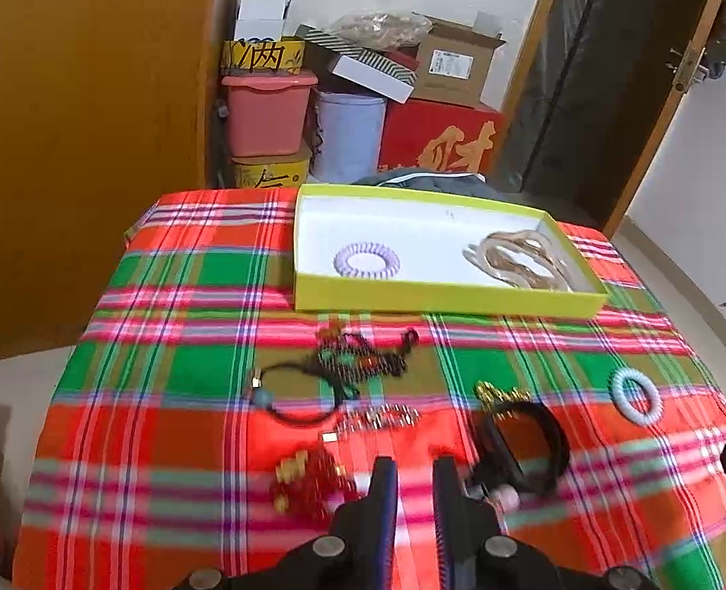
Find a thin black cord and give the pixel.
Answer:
(305,393)

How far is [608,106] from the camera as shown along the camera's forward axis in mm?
1652

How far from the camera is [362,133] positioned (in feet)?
3.363

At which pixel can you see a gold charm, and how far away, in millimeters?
(499, 395), 259 millimeters

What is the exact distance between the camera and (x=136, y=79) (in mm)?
541

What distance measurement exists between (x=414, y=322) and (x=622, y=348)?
204mm

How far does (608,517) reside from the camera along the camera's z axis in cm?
19.1

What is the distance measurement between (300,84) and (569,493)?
0.947m

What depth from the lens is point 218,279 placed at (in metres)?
0.321

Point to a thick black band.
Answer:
[529, 446]

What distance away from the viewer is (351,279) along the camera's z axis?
0.931 ft

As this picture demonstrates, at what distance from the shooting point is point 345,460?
0.213 meters

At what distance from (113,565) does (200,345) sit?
15.6 centimetres

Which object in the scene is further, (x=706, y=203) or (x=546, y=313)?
(x=706, y=203)

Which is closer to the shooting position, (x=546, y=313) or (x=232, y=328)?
(x=232, y=328)

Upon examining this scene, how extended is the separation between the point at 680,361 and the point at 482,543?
0.389 metres

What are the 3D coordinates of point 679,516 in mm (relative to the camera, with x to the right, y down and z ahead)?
(224, 150, 189)

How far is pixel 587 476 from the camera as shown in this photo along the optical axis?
0.214 meters

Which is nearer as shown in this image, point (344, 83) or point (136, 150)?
point (136, 150)

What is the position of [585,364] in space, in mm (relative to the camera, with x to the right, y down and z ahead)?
(184, 54, 296)
